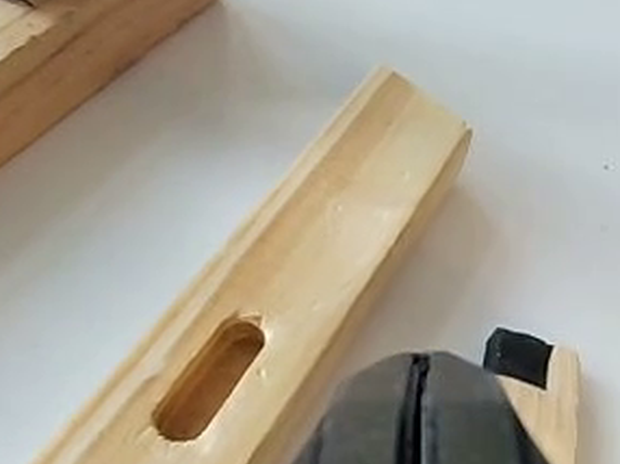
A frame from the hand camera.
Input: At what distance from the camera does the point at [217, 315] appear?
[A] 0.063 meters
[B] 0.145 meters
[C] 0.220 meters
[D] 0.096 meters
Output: [B] 0.145 meters
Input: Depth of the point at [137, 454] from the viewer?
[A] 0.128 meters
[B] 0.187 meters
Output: [A] 0.128 meters
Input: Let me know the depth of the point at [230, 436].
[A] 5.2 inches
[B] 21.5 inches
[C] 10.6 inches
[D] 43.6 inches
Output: [A] 5.2 inches
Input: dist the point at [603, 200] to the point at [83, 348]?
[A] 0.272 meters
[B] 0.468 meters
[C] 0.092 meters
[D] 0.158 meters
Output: [D] 0.158 meters
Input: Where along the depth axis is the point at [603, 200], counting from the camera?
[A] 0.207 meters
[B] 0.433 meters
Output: [A] 0.207 meters
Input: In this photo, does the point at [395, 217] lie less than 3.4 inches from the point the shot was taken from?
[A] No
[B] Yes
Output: [A] No
